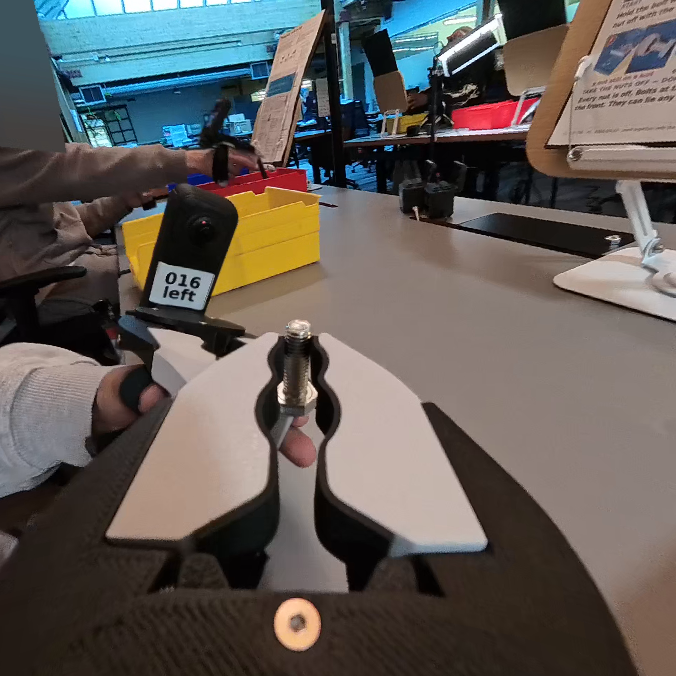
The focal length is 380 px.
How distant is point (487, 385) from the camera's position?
0.331 meters

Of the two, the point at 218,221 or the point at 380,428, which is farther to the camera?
the point at 218,221

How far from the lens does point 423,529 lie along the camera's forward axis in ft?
0.219

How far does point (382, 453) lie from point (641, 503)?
225 millimetres

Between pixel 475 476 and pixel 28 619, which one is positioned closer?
pixel 28 619

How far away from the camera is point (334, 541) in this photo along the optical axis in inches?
2.90

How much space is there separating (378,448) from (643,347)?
0.370 m

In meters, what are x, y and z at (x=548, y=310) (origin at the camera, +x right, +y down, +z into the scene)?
(0.217, -0.026, 0.428)

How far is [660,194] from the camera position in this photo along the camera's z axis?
9.222 feet

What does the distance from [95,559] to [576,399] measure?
331 millimetres

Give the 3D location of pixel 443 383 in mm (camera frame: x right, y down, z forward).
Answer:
(88, 41, 337)

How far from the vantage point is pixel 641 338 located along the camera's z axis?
1.205ft

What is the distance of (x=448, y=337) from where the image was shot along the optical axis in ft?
1.323

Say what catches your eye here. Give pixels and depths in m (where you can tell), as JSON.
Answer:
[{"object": "steel hex bolt", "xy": [297, 372], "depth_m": 0.141}, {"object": "red bin", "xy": [258, 180]}, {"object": "white stand", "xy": [659, 278], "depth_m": 0.446}, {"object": "yellow bin", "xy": [273, 233], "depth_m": 0.580}, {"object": "grey table", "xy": [486, 347], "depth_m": 0.381}]

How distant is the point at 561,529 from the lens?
0.712 feet

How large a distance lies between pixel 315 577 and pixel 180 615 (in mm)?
180

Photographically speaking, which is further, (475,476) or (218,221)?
(218,221)

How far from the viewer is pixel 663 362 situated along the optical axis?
0.335m
